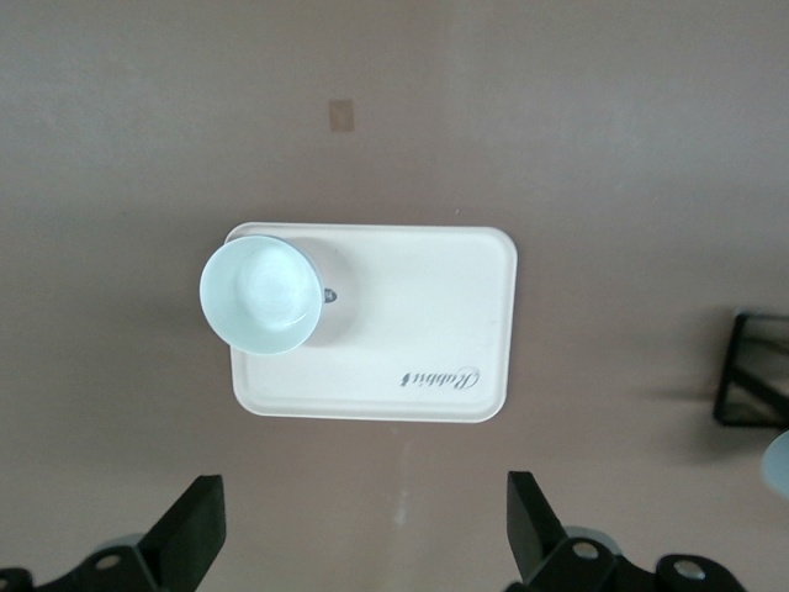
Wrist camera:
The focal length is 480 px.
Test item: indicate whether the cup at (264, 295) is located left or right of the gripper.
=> Left
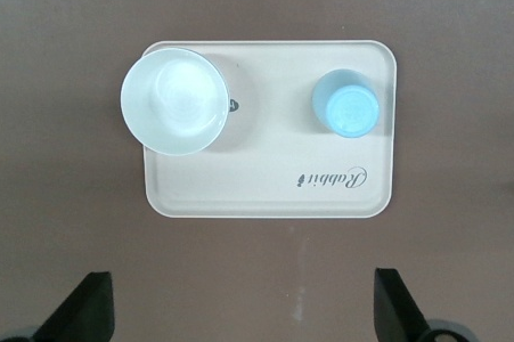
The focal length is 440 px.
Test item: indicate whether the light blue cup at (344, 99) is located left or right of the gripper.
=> Right
